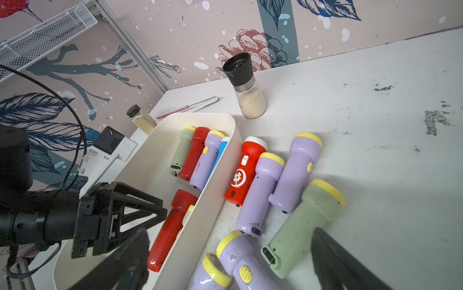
How far apart are the jaw tips and the red flashlight at (254,146)?
A) 1312 millimetres B) 389 millimetres C) 714 millimetres D) 212 millimetres
=> D
